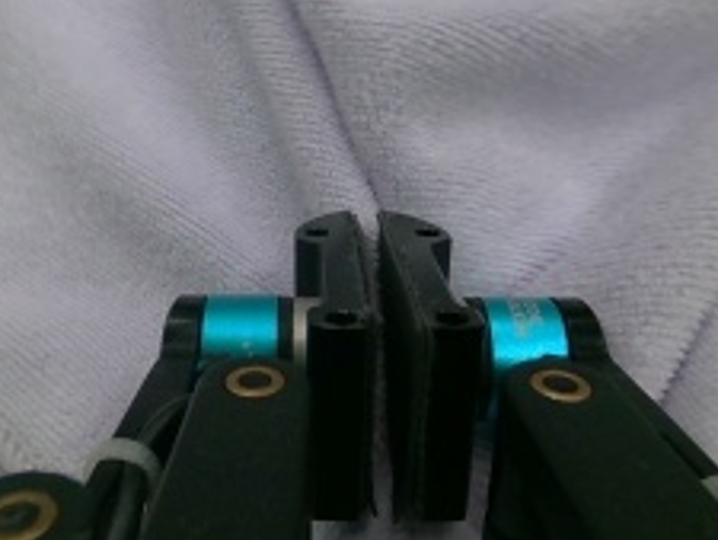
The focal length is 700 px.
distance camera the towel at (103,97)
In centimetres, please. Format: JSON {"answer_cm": 14.3}
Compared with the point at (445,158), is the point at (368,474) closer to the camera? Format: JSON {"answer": true}
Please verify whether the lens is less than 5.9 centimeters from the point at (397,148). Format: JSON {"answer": false}
